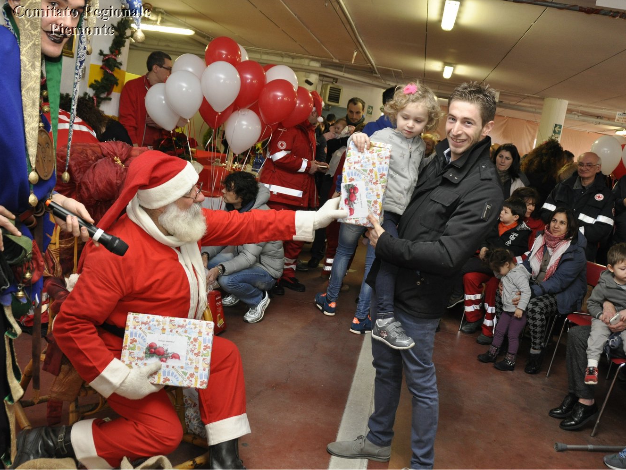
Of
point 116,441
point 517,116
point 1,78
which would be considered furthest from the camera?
point 517,116

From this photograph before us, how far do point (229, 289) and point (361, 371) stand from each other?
4.46 ft

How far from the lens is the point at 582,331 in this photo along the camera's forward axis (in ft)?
12.1

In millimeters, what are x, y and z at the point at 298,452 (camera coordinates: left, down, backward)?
(76, 1142, -2682)

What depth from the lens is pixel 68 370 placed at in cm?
236

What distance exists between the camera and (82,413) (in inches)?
99.7

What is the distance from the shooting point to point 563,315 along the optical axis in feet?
14.8

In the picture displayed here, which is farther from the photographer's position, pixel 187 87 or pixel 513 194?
pixel 513 194

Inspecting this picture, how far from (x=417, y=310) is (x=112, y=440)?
58.3 inches

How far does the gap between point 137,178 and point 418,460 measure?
6.05 ft

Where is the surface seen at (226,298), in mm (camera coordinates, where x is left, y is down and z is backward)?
(805, 588, -4789)

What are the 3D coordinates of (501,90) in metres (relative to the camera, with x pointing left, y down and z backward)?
(-4.88, -3.73, -13.18)

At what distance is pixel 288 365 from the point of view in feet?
12.2

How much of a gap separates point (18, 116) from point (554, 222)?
4184mm

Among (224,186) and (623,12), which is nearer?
(224,186)

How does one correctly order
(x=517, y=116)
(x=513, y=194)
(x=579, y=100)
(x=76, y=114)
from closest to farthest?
1. (x=76, y=114)
2. (x=513, y=194)
3. (x=579, y=100)
4. (x=517, y=116)

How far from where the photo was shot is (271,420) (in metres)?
2.95

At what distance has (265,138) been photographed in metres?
5.36

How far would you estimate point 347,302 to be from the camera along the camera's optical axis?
5.44 m

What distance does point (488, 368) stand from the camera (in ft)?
14.3

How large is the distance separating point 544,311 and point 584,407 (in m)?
1.02

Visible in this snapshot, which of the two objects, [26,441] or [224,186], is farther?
[224,186]

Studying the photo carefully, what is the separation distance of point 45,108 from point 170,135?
12.0ft
